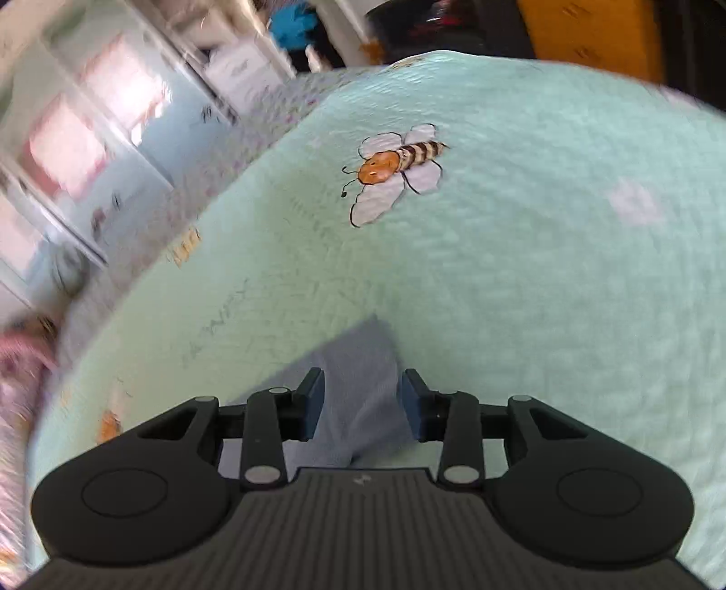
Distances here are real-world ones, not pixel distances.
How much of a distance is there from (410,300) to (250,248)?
0.263 metres

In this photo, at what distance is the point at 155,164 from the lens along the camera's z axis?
1.694m

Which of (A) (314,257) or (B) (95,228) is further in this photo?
(B) (95,228)

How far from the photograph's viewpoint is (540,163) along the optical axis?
248 mm

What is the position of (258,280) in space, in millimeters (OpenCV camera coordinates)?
(-120, -19, 367)

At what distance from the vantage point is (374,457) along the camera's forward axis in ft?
0.615

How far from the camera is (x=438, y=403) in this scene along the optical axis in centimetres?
9.1

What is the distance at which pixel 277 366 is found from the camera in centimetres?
27.5

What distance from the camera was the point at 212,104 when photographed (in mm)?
1693

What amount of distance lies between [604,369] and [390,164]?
0.306 meters

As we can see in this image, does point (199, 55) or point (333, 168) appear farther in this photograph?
point (199, 55)

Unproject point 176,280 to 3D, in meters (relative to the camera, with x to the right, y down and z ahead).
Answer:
(-0.322, -0.029, 0.514)

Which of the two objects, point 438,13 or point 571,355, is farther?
point 438,13

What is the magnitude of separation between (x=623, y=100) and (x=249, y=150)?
0.785 meters

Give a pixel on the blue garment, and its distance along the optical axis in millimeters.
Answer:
[359,368], 229 millimeters

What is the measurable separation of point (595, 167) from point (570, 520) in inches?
10.68

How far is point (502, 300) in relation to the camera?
0.205 meters

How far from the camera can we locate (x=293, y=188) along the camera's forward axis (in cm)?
46.0
